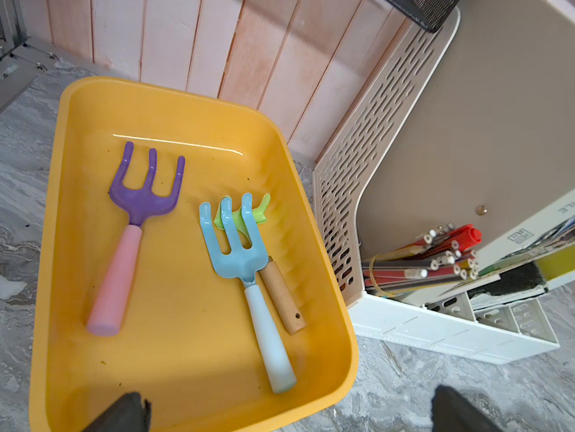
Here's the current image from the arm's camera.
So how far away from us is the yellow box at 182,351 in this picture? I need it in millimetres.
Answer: 274 millimetres
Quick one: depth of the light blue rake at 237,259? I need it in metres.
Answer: 0.336 metres
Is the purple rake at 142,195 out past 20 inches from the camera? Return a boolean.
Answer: False
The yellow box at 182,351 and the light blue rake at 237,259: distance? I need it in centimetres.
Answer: 10.4 centimetres
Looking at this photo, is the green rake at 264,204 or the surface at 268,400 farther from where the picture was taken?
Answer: The green rake at 264,204
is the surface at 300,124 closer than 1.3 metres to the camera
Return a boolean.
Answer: True
